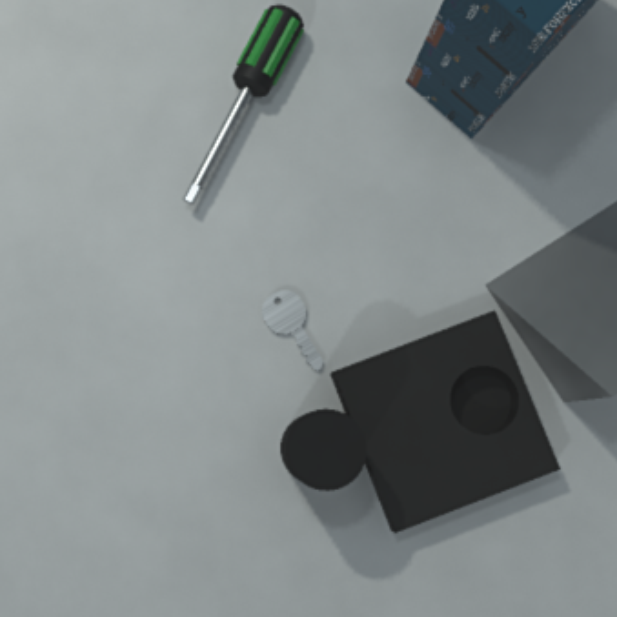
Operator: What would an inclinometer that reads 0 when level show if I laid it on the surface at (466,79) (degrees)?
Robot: 90
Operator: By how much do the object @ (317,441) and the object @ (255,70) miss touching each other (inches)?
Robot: 5.0
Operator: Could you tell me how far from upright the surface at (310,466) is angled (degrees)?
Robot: 90
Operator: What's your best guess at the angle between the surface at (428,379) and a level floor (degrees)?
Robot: 0
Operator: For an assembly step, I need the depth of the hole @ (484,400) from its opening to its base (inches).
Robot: 0.7
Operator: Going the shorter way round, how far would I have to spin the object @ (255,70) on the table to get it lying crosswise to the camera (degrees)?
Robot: 63
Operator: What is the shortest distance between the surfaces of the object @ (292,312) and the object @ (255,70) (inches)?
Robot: 2.5
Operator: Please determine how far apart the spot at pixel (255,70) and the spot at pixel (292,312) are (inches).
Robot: 5.2
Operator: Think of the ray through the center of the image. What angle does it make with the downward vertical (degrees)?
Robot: 8
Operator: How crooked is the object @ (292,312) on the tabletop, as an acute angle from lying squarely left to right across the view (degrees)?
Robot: 58
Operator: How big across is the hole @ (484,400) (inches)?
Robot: 1.4
